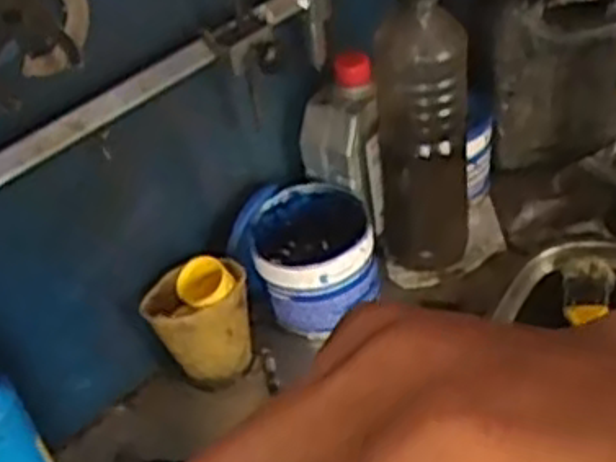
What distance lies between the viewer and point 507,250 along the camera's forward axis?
0.870m

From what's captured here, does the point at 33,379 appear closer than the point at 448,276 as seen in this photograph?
Yes

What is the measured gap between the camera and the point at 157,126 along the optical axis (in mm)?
762

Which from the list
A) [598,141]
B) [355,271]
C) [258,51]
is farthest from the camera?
[598,141]

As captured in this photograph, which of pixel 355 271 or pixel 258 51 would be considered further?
pixel 355 271

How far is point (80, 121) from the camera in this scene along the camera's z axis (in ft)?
2.134

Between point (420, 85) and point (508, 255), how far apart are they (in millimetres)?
207

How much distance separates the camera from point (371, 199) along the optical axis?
2.778ft

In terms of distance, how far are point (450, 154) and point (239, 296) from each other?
8.45 inches

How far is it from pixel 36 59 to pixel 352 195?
0.297m

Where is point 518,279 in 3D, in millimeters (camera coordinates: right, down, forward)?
(190, 44, 851)

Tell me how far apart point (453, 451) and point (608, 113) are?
2.743 feet

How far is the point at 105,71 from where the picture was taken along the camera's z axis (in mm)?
682

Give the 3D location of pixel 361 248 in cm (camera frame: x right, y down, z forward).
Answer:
(4.4, 1.5, 78.3)

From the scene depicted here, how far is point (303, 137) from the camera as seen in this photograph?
839mm

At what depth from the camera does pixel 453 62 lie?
2.469 ft

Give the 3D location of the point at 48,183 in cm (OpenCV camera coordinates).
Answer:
(-17.5, -3.2, 67.5)

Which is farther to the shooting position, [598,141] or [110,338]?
[598,141]

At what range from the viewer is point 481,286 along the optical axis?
33.74 inches

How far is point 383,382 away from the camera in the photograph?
187mm

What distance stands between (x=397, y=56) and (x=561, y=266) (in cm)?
23.7

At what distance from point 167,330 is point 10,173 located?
0.627 feet

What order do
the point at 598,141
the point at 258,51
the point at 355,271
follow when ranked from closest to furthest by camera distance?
the point at 258,51, the point at 355,271, the point at 598,141
